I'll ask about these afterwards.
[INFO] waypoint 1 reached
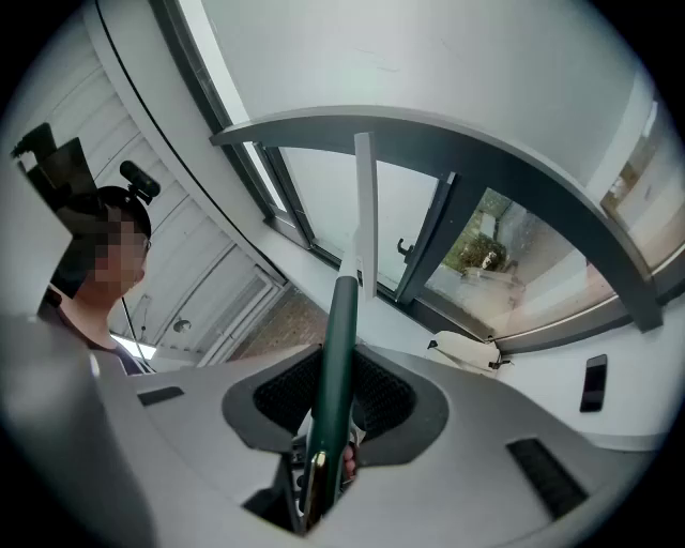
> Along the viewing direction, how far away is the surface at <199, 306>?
roughly 1.70 m
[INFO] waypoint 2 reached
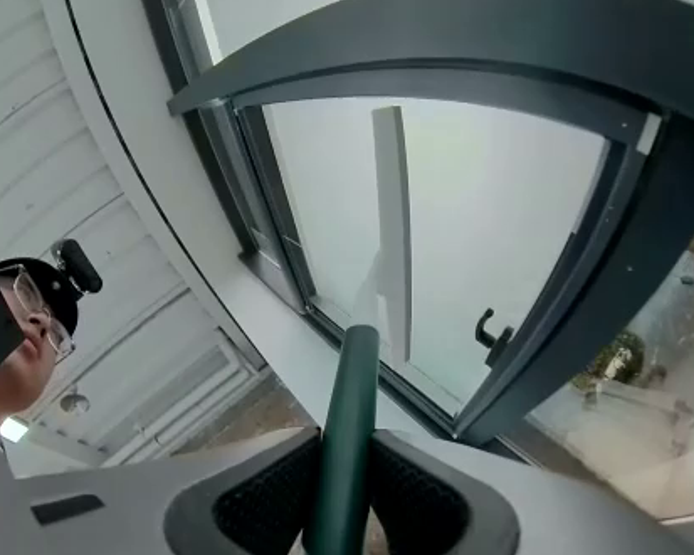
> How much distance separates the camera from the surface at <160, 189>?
roughly 1.12 m
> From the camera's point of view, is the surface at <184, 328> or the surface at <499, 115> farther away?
the surface at <184, 328>
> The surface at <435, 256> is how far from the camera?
roughly 0.49 m
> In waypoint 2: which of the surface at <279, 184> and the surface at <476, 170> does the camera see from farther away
the surface at <279, 184>
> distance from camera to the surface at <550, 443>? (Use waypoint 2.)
roughly 0.56 m
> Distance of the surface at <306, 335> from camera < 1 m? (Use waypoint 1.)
no
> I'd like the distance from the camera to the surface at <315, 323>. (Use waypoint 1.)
roughly 2.18 m
